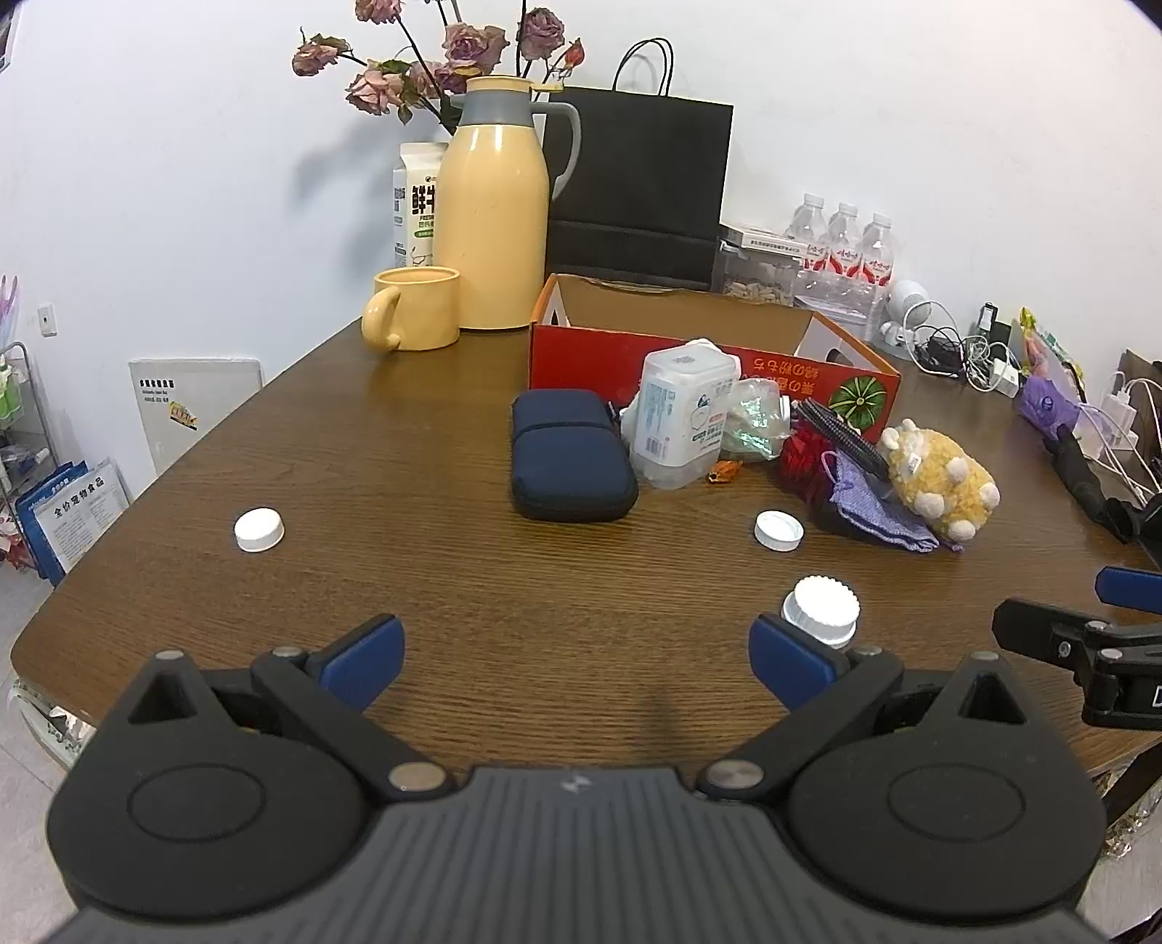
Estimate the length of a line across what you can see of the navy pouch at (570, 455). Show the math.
Physical size ≈ 7.1 cm
Opposite edges: (511, 455), (627, 455)
Apparent size = 627 − 511 = 116 px
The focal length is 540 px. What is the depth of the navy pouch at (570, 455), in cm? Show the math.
Distance from the camera = focal length × physical size ÷ apparent size = 540 × 7.1 ÷ 116 = 33.1 cm
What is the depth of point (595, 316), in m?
0.622
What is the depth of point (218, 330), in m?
0.905
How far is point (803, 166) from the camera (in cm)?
70.1
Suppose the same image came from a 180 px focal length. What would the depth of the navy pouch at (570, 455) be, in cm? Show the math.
Distance from the camera = focal length × physical size ÷ apparent size = 180 × 7.1 ÷ 116 = 11.0 cm
